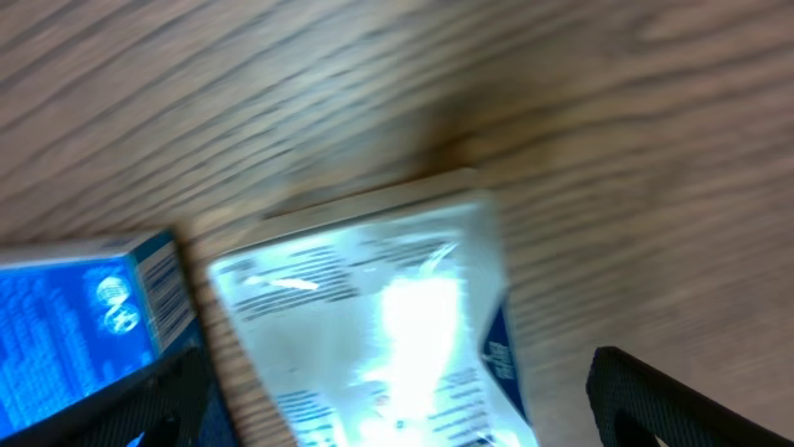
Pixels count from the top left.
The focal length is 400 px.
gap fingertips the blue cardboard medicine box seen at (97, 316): 9.8 cm
